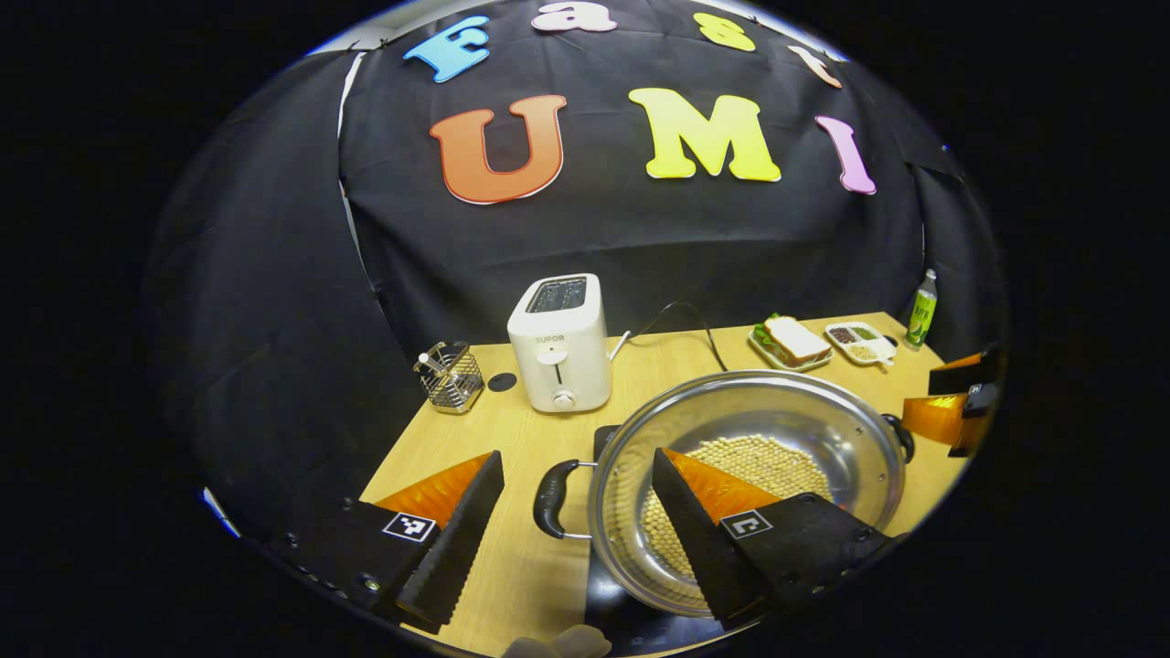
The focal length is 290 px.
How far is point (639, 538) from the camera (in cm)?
16.5
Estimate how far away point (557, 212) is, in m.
0.52
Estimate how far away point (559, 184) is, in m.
0.50
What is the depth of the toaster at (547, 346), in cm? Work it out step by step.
True size: about 11.0 cm
Endpoints: (514, 351), (606, 339)
Size in the image = sqrt((606 - 514)^2 + (351 - 339)^2) = 93 px
Depth = focal length * true size / size in the image = 290 * 11.0 / 93 = 34.3 cm
